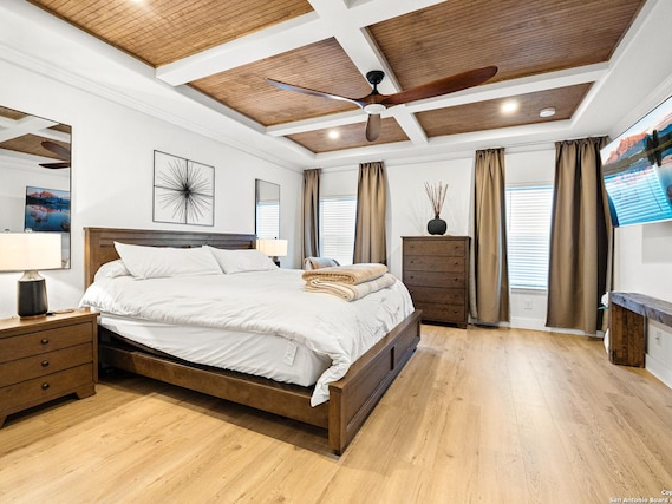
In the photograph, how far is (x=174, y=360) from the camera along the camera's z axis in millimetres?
2428

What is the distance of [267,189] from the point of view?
522cm

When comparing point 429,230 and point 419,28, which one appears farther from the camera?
point 429,230

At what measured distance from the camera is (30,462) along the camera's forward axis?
1.72m

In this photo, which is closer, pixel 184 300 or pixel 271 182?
pixel 184 300

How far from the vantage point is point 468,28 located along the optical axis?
7.80 feet

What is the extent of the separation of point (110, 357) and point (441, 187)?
186 inches

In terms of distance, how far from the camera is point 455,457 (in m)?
1.81

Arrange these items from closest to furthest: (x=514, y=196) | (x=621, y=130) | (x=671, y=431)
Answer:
(x=671, y=431) < (x=621, y=130) < (x=514, y=196)

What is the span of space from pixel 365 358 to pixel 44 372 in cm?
217

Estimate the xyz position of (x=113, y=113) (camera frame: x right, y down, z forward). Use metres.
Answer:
(-2.14, -1.33, 3.14)

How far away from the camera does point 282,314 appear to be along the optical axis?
1972 mm

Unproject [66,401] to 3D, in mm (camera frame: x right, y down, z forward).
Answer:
(-1970, 1096, 2377)

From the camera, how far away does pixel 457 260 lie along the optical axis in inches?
184

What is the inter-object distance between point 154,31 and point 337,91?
5.39ft

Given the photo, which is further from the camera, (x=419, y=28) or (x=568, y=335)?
(x=568, y=335)

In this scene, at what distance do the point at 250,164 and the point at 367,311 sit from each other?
341 centimetres

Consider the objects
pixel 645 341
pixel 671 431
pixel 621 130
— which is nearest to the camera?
pixel 671 431

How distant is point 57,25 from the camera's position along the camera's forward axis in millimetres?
2225

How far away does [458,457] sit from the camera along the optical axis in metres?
1.81

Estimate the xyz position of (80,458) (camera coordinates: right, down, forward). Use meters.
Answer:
(-1.38, 1.12, 1.76)

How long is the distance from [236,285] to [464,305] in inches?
130

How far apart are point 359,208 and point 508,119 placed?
248 centimetres
